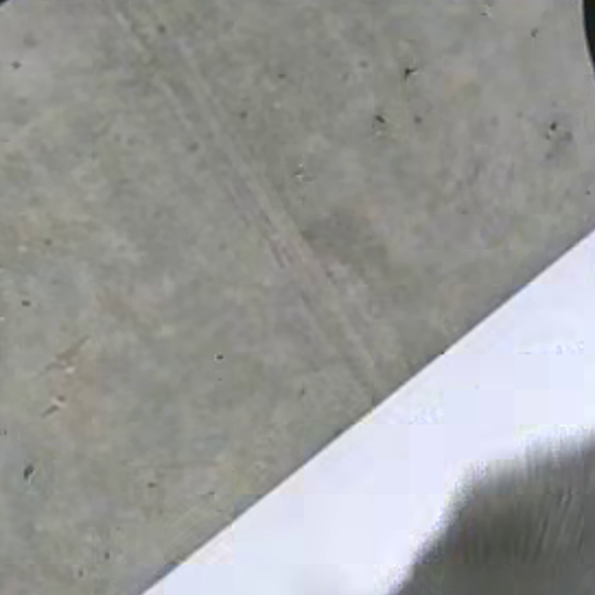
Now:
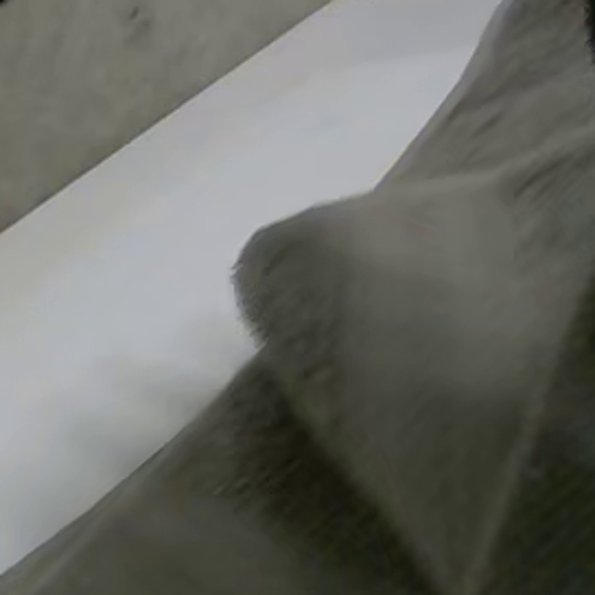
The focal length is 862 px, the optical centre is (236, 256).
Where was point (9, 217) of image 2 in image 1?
[436, 347]
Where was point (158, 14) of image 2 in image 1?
[579, 124]
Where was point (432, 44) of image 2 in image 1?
out of view
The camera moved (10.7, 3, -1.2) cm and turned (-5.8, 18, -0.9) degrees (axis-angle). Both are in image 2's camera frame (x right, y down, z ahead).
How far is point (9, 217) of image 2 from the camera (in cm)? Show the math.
Match in image 1: (436, 347)
Lens distortion: small
Corrected for the turn = (436, 347) rotated by (5.8, -18, 0.9) degrees = (160, 259)
Shift in x = 160 - 9 = 151 px
Pixels from centre = 160 - 236 = -76 px
Depth = (focal length × move right - pixels from centre × move ahead) / shift = (862 × 10.7 - (-76) × (-1.2)) / 151 = (9223.4 - 91.2) / 151 = 9132.2 / 151 = 60.5 cm
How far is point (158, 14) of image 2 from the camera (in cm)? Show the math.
Match in image 1: (579, 124)
Lens distortion: small
Corrected for the turn = (579, 124) rotated by (5.8, -18, 0.9) degrees = (298, 48)
Shift in x = 298 - 158 = 140 px
Pixels from centre = 298 - 236 = 62 px
Depth = (focal length × move right - pixels from centre × move ahead) / shift = (862 × 10.7 - 62 × (-1.2)) / 140 = (9223.4 - (-74.4)) / 140 = 9297.8 / 140 = 66.4 cm
